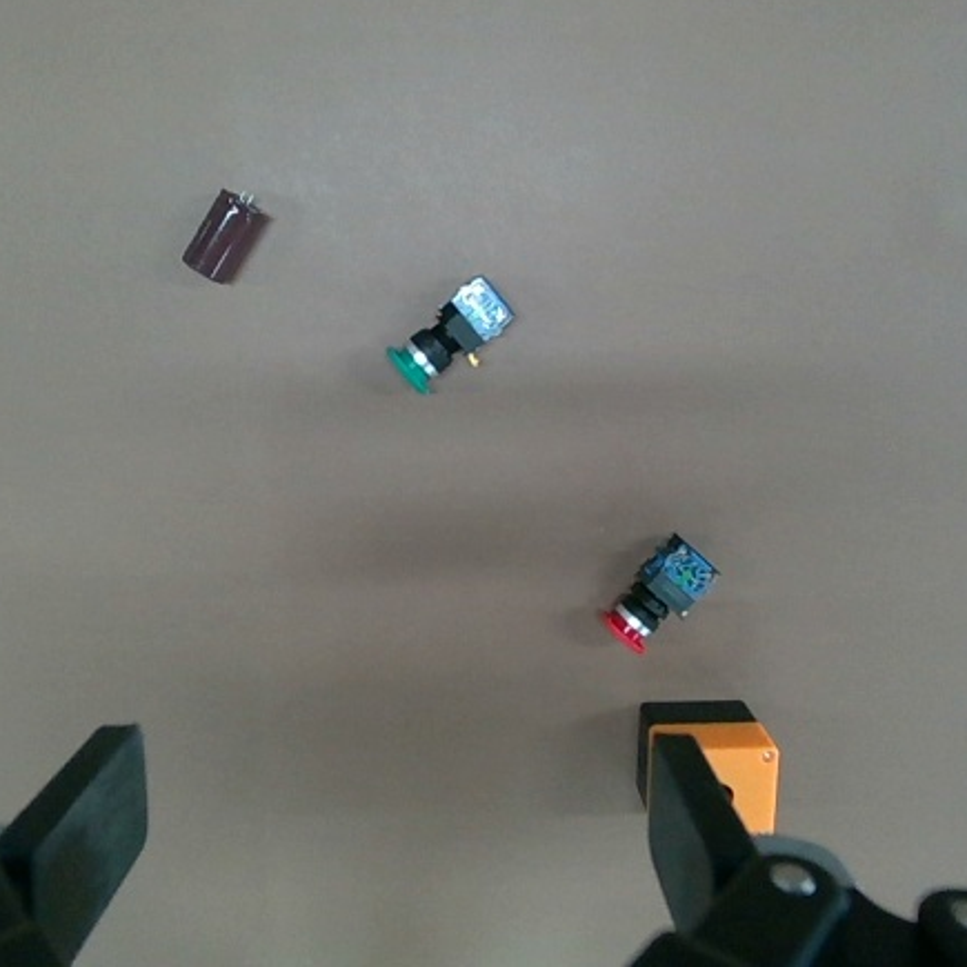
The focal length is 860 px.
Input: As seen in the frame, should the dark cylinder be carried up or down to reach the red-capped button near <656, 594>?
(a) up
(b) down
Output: b
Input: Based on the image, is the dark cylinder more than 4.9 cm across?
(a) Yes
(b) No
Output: b
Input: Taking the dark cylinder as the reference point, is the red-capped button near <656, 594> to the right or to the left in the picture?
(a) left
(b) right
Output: b
